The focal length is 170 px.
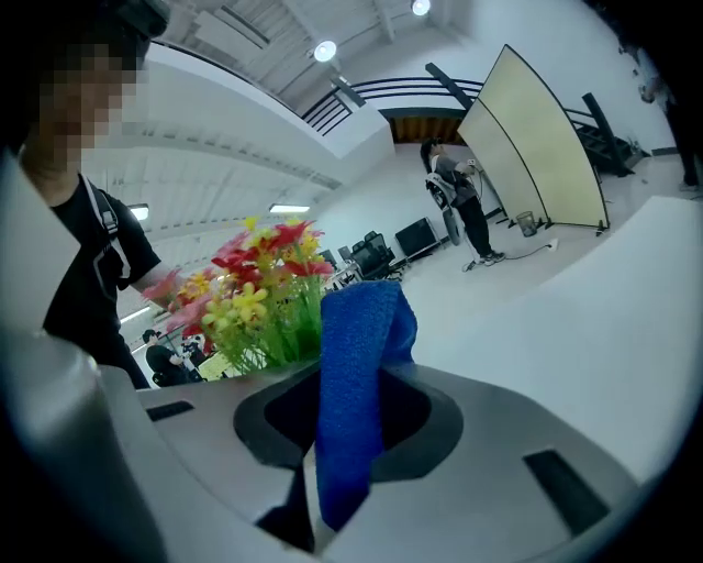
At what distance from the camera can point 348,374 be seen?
73 millimetres

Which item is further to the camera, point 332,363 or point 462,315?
point 462,315

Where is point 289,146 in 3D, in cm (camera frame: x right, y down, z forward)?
(-81.3, -172.0, 173.4)

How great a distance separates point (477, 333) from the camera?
0.938m

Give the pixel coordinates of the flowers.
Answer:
[258,297]

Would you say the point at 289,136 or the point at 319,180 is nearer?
the point at 289,136

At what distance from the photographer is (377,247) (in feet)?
11.207

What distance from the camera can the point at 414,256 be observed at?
366.8 cm

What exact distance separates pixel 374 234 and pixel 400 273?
1.081 metres

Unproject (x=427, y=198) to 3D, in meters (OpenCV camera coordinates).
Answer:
(1.741, -1.875, 3.417)

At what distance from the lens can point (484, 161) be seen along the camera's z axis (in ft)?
5.980

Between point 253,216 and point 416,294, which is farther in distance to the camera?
point 253,216

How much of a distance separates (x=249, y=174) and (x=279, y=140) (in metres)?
0.986

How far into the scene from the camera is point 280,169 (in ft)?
7.686

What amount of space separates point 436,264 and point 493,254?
109.2 centimetres

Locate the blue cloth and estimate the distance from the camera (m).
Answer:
(355, 384), 0.072 m

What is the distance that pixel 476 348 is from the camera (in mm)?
842

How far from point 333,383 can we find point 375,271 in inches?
129.13

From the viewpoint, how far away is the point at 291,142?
5.508ft
